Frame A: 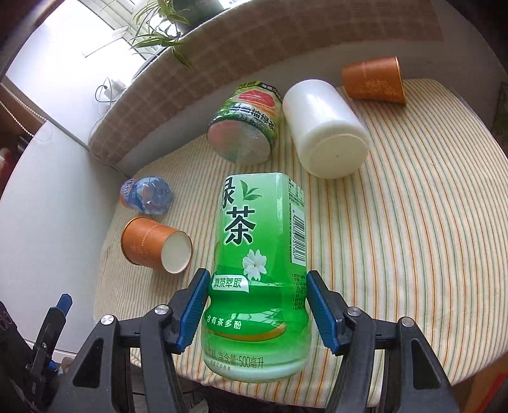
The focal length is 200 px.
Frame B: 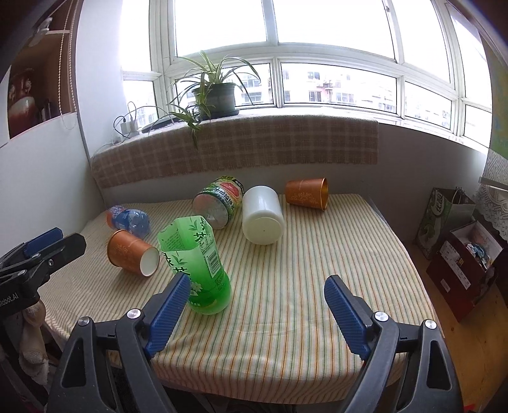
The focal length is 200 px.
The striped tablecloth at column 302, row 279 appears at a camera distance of 27 cm.
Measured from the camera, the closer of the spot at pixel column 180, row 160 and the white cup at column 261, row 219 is the white cup at column 261, row 219.
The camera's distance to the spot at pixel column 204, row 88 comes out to 41 cm.
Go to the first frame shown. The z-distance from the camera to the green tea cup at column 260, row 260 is 9 cm.
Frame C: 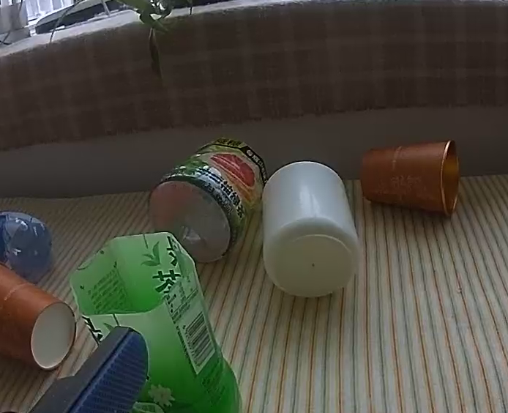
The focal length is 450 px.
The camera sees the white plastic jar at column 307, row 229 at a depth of 30 cm.
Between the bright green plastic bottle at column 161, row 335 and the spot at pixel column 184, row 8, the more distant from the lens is the spot at pixel column 184, row 8.
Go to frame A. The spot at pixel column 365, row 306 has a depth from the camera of 13 cm.
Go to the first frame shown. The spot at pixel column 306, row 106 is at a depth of 15 cm.
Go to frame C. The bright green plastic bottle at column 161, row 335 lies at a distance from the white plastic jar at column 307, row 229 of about 15 cm.
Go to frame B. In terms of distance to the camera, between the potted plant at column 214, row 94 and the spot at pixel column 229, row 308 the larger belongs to the potted plant at column 214, row 94.
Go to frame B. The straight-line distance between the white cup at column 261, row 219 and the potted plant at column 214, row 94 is 46 cm.
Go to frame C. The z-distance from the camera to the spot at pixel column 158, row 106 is 53 cm.
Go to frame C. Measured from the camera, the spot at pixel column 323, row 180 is 36 cm away.
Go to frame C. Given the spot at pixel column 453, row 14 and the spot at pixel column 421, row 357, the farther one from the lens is the spot at pixel column 453, row 14.
